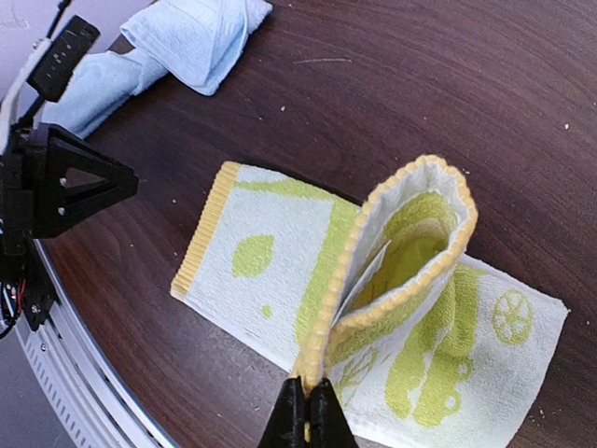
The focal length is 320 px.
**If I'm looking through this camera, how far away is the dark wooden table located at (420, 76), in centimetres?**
24.0 cm

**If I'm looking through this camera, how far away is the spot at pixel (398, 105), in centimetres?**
23.8 cm

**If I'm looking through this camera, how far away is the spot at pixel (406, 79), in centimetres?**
24.2 cm

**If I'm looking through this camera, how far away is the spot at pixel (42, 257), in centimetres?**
30.3 cm

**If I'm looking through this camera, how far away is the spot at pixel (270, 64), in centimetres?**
28.1 cm

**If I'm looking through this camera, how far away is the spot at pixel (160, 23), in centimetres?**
27.9 cm

